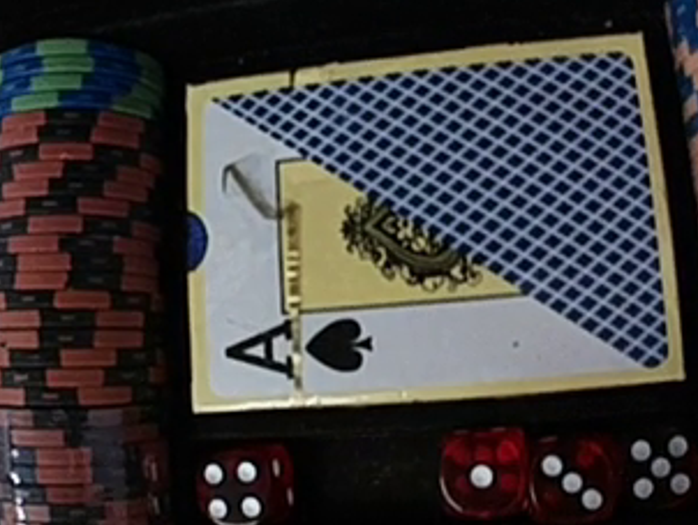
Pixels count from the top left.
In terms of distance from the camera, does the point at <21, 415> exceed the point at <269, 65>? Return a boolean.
False
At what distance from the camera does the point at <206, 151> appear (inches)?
6.0 inches
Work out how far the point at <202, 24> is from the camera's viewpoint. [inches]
5.7 inches
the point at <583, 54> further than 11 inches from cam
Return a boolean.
False
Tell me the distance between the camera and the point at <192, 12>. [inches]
5.6 inches
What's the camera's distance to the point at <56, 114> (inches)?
5.5 inches
